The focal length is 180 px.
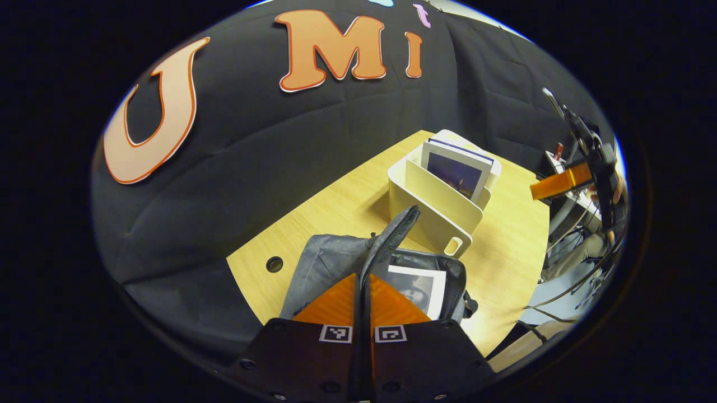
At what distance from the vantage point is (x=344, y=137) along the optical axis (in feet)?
1.80

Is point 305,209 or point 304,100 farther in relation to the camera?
point 305,209

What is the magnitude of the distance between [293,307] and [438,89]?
1270mm

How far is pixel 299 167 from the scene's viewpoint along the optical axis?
1.609 ft

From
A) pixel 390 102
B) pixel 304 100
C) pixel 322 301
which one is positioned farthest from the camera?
pixel 390 102

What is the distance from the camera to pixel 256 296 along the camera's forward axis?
38.4 cm

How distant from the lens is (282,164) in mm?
440

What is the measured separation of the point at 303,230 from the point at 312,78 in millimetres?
490

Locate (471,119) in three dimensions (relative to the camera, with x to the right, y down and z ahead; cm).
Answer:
(74.5, -63.9, 86.5)

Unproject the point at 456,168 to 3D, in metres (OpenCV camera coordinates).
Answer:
(0.225, -0.096, 0.351)

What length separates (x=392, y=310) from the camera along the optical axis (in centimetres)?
8.5

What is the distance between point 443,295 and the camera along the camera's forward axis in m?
0.32

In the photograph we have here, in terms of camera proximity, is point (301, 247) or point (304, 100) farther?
point (301, 247)

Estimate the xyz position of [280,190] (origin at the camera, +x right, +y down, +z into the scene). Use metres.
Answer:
(-0.226, -0.050, 0.492)

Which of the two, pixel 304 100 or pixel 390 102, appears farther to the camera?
pixel 390 102

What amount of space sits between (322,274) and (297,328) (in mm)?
364

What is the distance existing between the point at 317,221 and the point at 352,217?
0.11m

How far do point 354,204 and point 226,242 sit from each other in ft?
1.47

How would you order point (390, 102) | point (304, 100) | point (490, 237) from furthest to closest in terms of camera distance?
point (390, 102) → point (490, 237) → point (304, 100)

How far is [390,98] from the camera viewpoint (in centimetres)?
56.7

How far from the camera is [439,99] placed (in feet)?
2.68

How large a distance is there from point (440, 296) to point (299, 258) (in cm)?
38.3

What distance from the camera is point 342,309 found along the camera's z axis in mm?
88
